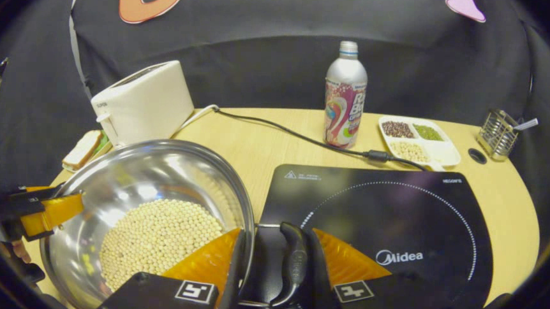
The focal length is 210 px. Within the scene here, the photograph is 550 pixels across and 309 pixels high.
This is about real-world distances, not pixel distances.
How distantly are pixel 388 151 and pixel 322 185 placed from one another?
0.200 metres

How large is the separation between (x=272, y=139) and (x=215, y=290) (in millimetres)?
344

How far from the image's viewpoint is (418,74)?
0.438 m

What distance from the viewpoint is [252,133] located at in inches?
16.24

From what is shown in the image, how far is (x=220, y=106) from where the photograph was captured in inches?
23.62

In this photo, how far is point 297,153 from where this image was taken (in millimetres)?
354

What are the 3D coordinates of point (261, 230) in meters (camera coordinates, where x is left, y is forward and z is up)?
(0.013, 0.180, -0.081)

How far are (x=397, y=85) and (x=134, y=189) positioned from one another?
67.2cm

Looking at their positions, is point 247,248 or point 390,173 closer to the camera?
point 247,248

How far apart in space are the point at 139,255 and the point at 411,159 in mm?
427

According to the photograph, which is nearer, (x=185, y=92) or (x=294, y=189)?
(x=294, y=189)

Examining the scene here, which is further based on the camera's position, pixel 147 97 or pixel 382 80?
pixel 382 80

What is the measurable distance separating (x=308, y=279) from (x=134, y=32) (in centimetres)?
77.5

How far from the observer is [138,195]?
9.59 inches

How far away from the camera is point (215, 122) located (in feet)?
1.500

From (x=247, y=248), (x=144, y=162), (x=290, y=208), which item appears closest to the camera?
(x=247, y=248)

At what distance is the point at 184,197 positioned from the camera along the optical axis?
249mm

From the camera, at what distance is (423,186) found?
0.655 ft

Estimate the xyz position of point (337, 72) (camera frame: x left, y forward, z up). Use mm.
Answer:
(-95, 278, 142)

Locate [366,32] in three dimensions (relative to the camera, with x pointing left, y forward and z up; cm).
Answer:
(-24.1, 40.2, 36.3)

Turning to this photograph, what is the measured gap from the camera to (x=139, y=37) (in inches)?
17.10

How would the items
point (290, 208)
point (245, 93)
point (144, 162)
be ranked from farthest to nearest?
point (245, 93) → point (144, 162) → point (290, 208)

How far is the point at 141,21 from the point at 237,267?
2.440ft
